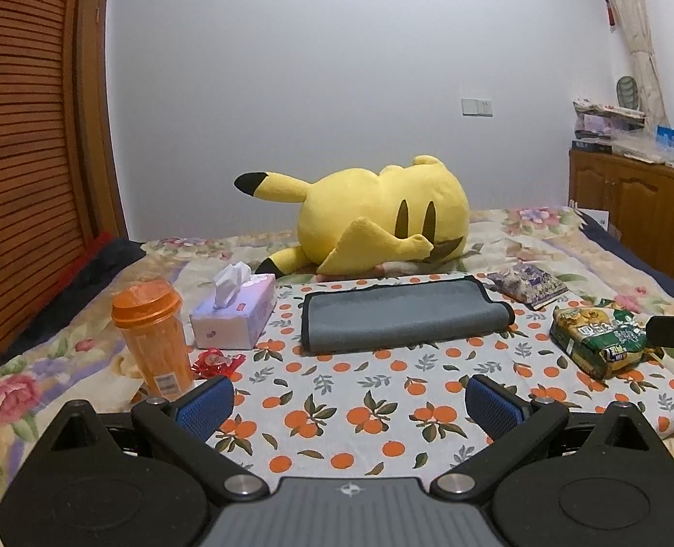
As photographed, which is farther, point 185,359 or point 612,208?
point 612,208

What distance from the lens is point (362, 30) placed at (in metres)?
1.495

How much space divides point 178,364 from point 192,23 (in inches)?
73.87

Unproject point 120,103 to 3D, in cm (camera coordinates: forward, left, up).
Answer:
(157.3, 120.5, 96.0)

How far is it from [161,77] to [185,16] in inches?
14.31

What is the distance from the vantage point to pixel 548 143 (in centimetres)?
166.3

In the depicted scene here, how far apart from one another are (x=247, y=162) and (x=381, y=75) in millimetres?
802

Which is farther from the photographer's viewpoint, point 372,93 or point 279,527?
point 372,93

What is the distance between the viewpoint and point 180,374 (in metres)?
0.367

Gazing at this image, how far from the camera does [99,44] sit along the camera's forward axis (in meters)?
1.353

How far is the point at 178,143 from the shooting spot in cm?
168.0

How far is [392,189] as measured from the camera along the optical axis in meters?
0.762

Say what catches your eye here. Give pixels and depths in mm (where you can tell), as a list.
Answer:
- purple snack bag (528, 284): 547 mm
- green noodle packet (600, 341): 348 mm
- orange bottle (153, 332): 330 mm
- grey towel (399, 315): 511 mm
- orange-print mat (348, 395): 378 mm
- yellow plush toy (377, 215)

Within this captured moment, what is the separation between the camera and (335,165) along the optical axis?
1743 mm

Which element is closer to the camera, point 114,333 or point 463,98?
point 114,333

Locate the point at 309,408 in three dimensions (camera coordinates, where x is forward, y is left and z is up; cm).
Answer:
(36.2, 3.0, -14.2)

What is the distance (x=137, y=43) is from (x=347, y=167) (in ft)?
4.612

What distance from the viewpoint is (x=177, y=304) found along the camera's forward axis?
13.98 inches
